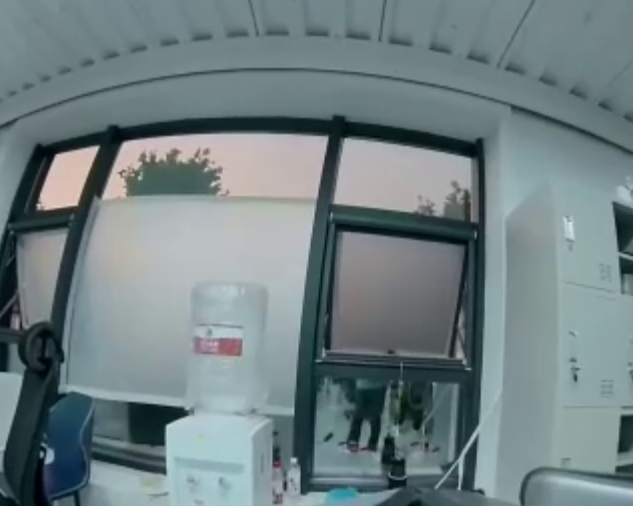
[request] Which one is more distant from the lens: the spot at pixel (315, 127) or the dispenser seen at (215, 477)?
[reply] The spot at pixel (315, 127)
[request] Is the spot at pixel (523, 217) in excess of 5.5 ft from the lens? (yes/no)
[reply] No
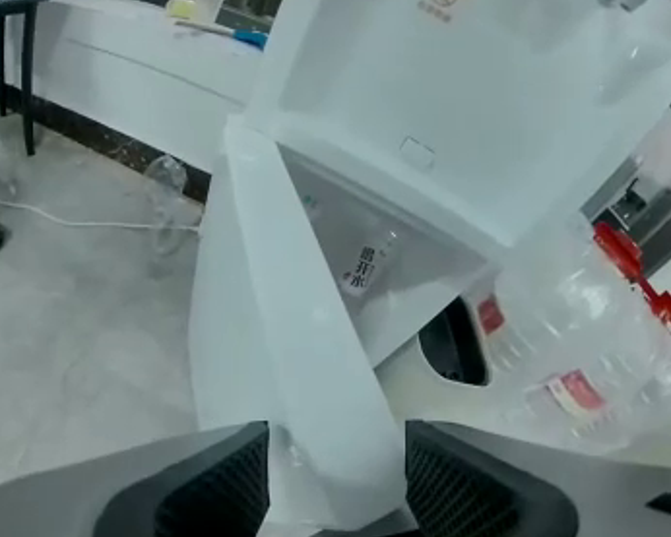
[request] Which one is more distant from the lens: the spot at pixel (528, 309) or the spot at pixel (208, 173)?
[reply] The spot at pixel (208, 173)
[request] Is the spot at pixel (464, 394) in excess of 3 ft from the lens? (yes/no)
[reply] No
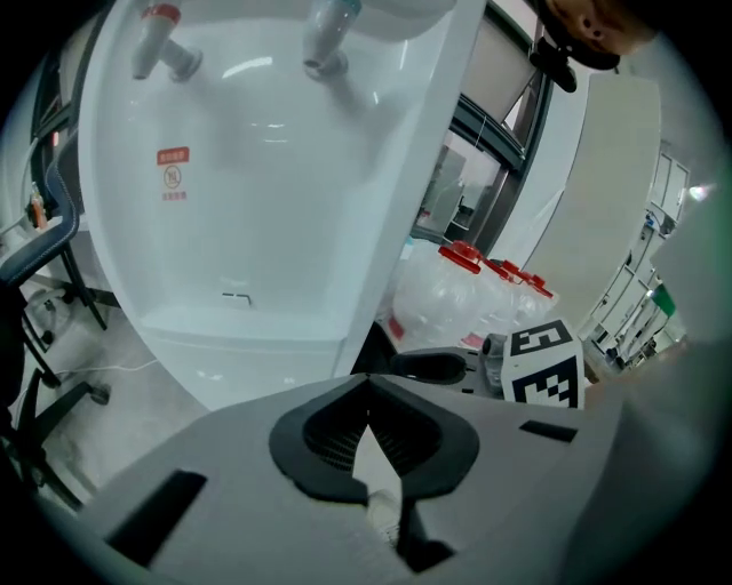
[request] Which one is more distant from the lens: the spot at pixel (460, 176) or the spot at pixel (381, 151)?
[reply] The spot at pixel (460, 176)
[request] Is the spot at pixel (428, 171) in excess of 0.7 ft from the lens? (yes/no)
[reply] No
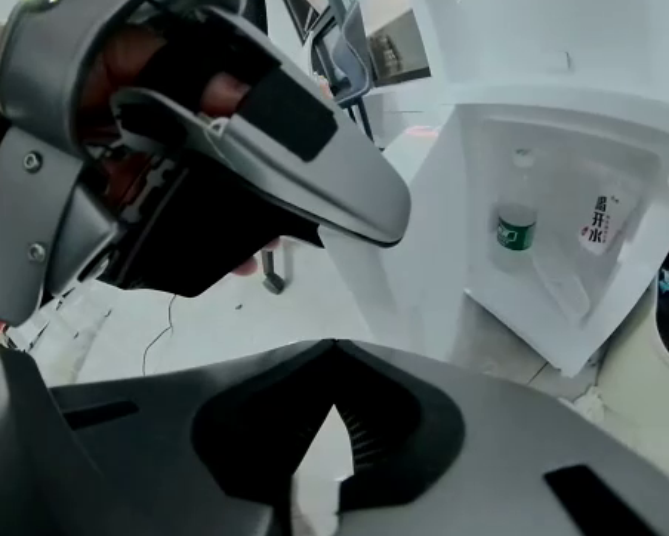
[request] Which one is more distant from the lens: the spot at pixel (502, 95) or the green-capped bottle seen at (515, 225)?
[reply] The green-capped bottle seen at (515, 225)
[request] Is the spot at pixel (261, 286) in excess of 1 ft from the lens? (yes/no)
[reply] Yes
